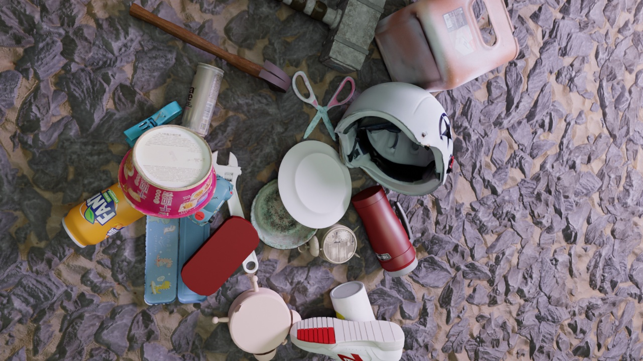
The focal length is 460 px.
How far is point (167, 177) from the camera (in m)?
0.805
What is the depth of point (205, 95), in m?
0.874
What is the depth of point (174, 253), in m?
0.929
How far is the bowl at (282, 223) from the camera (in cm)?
98.5
